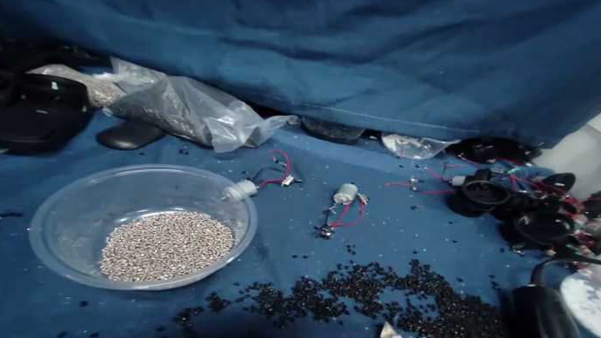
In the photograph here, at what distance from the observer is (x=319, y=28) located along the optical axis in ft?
1.314

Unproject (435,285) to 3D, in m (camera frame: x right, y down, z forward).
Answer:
(0.141, 0.160, 0.261)

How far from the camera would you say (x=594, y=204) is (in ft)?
1.504

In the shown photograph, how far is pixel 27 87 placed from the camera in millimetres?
329

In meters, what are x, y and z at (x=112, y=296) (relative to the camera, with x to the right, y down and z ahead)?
(-0.141, 0.126, 0.188)

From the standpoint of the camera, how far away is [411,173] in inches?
17.89

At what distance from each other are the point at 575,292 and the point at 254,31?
563 millimetres

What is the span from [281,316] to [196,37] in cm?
43.1

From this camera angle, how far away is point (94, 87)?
0.401 metres

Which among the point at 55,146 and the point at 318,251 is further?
the point at 55,146

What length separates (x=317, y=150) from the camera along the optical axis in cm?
45.0

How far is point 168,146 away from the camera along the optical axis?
36.7cm

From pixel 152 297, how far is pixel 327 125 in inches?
16.12

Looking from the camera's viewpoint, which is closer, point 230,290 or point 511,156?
point 230,290

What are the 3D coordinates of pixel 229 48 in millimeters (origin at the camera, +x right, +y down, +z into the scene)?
(-89, -196, 402)

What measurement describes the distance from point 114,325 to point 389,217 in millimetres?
306

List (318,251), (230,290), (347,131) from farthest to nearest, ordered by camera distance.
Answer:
(347,131)
(318,251)
(230,290)

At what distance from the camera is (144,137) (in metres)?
0.366

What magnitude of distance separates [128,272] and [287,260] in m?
0.132

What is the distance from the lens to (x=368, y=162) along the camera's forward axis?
449mm

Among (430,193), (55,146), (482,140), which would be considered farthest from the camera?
(482,140)

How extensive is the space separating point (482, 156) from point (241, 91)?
0.456 metres

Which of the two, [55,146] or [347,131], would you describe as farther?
[347,131]
